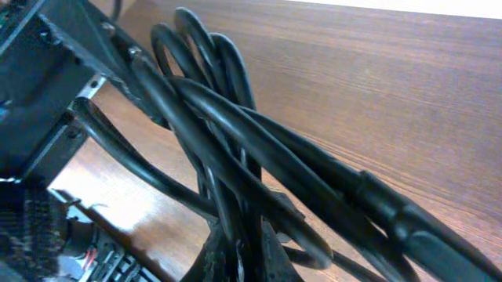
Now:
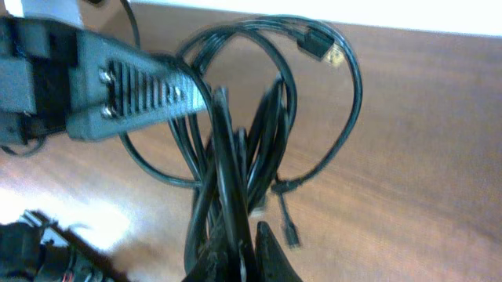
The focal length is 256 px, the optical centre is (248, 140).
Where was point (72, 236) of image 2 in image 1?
[94, 214]
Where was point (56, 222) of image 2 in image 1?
[78, 200]
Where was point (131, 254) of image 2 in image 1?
[150, 233]
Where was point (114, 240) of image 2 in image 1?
[135, 220]
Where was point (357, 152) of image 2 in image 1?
[377, 140]
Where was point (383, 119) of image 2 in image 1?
[406, 107]
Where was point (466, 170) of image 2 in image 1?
[493, 161]
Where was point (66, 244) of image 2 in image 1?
[89, 220]
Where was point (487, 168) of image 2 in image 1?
out of view
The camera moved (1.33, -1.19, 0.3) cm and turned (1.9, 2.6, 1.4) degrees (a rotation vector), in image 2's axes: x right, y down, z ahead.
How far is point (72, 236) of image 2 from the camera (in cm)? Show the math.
In image 1: (94, 214)
Lens distortion: small
Without the rotation = (94, 214) rotated by (-1.9, -2.6, -1.4) degrees = (78, 230)
Shift in x = 78 - 72 = 6 px, too small to triangulate
Depth by eye ≈ 53.4 cm
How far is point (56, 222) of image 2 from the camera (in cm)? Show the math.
In image 1: (78, 200)
Lens distortion: small
Without the rotation = (78, 200) rotated by (-1.9, -2.6, -1.4) degrees = (61, 216)
Shift in y = 216 - 222 = -6 px, too small to triangulate
Depth by eye ≈ 56.2 cm
